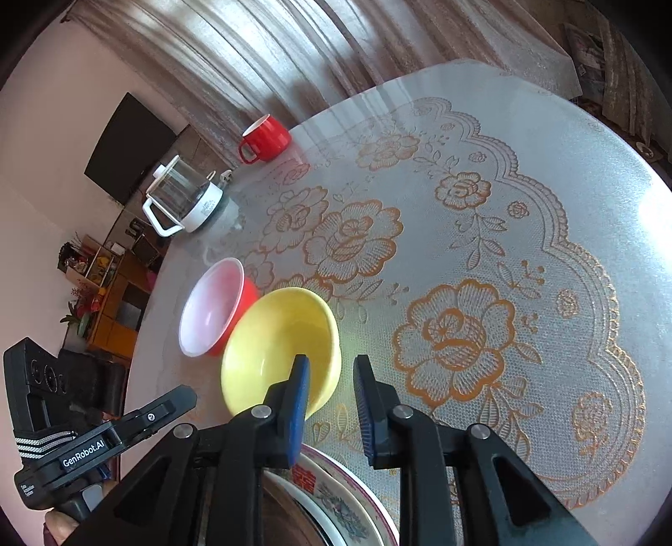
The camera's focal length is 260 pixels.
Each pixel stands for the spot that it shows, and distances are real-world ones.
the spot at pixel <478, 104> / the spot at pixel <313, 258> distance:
0.345 m.
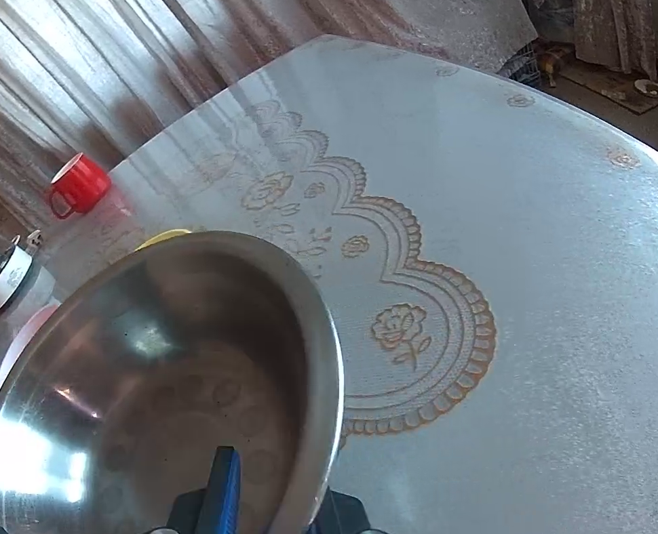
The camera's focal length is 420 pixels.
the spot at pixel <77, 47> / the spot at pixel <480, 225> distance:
1.800 m.
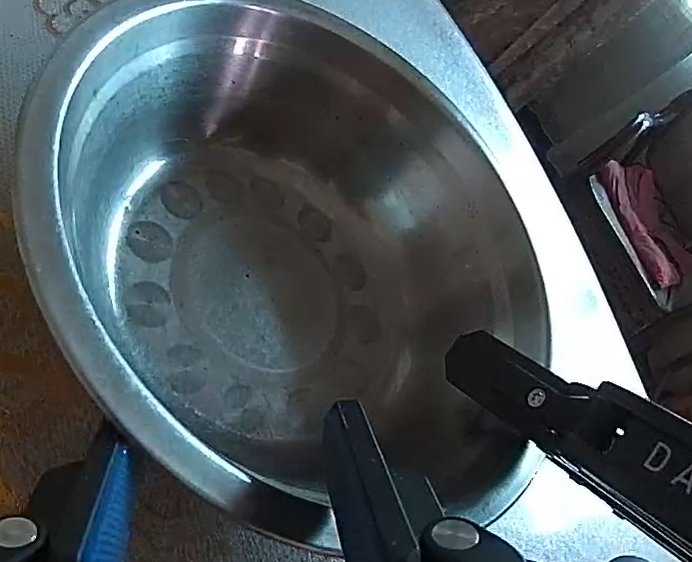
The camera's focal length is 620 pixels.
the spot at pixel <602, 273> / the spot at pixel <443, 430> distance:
1.614 m.
